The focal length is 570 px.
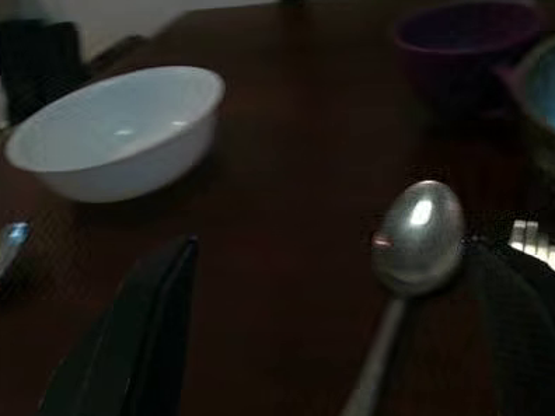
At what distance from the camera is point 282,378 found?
24.2cm

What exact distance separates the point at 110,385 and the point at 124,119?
0.39 meters

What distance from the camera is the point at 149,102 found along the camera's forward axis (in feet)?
1.46

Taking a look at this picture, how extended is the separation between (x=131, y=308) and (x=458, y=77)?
0.29 metres

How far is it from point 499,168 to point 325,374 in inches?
6.52

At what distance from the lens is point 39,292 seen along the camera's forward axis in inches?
13.06

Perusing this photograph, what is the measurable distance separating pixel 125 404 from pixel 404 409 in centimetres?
17.2

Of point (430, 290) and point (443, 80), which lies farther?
point (443, 80)

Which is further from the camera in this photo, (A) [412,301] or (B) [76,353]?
(A) [412,301]

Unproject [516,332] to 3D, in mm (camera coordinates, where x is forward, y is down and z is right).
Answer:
(88, 19, 36)

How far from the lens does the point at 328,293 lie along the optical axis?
10.96 inches

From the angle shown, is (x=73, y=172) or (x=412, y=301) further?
(x=73, y=172)

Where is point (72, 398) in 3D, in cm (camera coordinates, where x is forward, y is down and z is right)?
(7.4, 2.4, -2.6)

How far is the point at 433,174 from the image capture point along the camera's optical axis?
1.110ft

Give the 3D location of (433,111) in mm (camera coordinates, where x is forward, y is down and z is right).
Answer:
(378, -64, 104)

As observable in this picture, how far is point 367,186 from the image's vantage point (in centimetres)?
34.4

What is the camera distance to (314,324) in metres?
0.26

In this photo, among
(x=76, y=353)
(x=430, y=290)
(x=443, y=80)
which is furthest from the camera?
(x=443, y=80)

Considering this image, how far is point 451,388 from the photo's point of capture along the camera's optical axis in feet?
0.72

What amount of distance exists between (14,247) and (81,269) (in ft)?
0.15

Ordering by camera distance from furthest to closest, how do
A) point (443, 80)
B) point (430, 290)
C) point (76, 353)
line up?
point (443, 80) > point (430, 290) > point (76, 353)

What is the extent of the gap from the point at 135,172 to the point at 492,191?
0.21 meters

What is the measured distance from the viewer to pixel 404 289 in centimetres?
25.8
